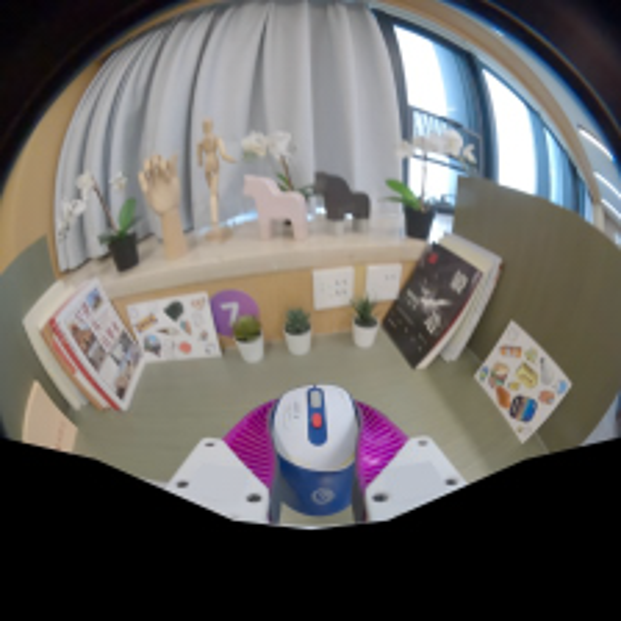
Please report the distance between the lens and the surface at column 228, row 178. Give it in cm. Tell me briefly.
Close to 68.0cm.
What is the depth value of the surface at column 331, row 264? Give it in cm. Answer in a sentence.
The surface at column 331, row 264 sits about 49.2cm away.
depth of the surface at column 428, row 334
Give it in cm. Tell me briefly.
Roughly 45.2cm from the viewpoint.
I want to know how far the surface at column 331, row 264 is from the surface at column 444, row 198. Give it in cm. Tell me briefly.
101.4cm
